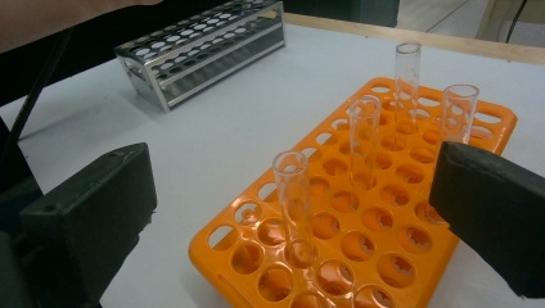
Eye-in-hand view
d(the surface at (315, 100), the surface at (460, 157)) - 289 mm
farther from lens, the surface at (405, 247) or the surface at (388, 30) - the surface at (388, 30)
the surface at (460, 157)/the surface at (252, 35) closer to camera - the surface at (460, 157)
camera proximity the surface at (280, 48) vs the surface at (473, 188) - the surface at (473, 188)
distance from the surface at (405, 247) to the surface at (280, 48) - 409 mm
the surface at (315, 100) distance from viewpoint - 354 mm
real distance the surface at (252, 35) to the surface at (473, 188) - 415 mm
